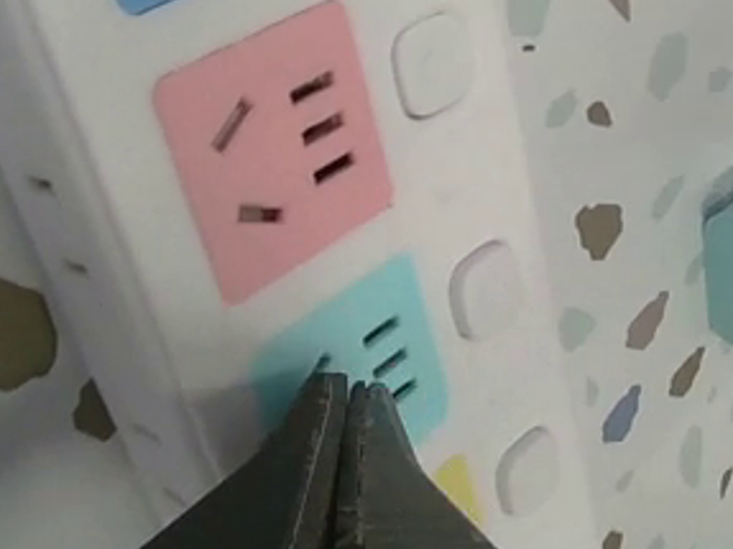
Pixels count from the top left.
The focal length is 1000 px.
### Compare the surface at (652, 315) with the surface at (136, 243): which one is closer to the camera?
[a] the surface at (136, 243)
[b] the surface at (652, 315)
a

### Depth estimate for the surface at (560, 103), please.
[a] 12 cm
[b] 23 cm
b

### Quick one: depth of the surface at (445, 534)?
[a] 41 cm
[b] 19 cm
[c] 9 cm
c

